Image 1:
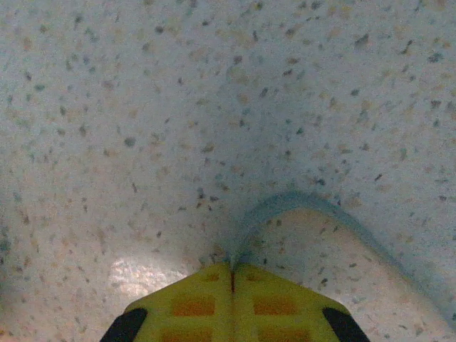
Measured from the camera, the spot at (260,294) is 2.8 in away.
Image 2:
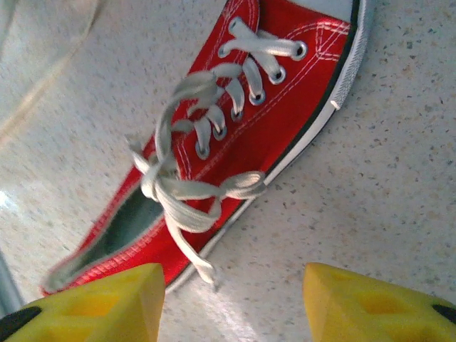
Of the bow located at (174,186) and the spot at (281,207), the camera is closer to the bow located at (174,186).
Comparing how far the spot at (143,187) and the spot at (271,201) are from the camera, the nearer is the spot at (143,187).
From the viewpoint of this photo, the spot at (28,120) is 10.7 in away.
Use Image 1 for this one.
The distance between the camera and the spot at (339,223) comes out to 3.4 in.
